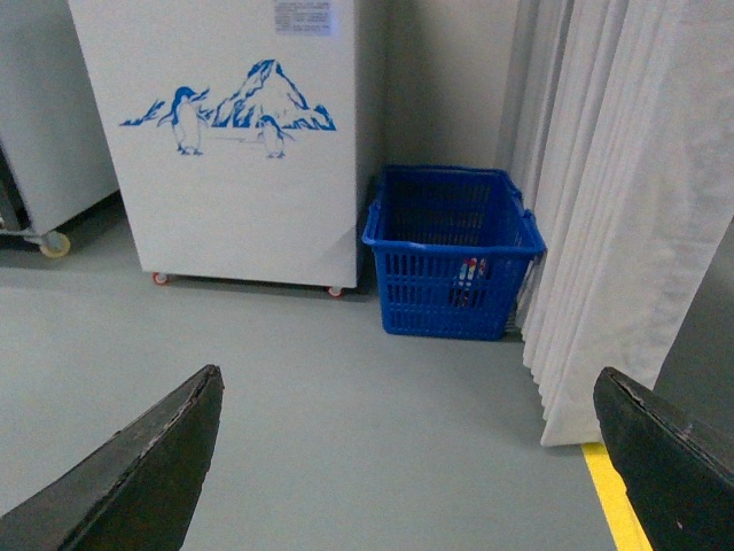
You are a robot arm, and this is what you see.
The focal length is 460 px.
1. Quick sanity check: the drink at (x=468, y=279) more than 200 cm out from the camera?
No.
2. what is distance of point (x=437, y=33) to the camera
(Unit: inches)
Roughly 41.9 in from the viewpoint.
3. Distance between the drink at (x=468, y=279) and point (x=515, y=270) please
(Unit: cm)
That's roughly 8.8 cm.
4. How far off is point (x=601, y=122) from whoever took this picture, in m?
Roughly 0.570 m from the viewpoint.
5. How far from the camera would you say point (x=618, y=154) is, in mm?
527 mm.
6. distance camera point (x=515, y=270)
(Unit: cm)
Looks like 85.1 cm.
